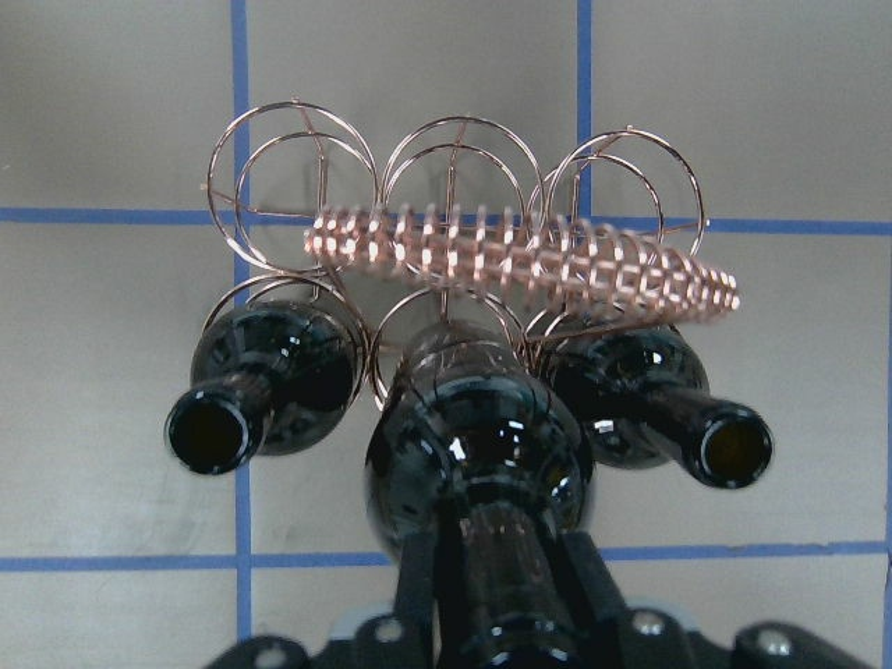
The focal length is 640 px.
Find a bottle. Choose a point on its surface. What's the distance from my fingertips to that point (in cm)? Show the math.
Where the fingertips would meet: pixel (498, 572), depth ≈ 16.0 cm
Bottle: pixel (276, 365), depth ≈ 25.5 cm
Forward = object depth − fingertip depth = 25.5 − 16.0 = 9.5 cm
Right of the fingertips ≈ -8.1 cm
Down from the fingertips ≈ -4.6 cm
Straight-line distance = √(forward² + right² + down²) = √(9.5² + (-8.1)² + (-4.6)²) = 13.3 cm
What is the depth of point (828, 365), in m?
0.47
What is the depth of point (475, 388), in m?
0.20
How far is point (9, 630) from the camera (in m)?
0.44
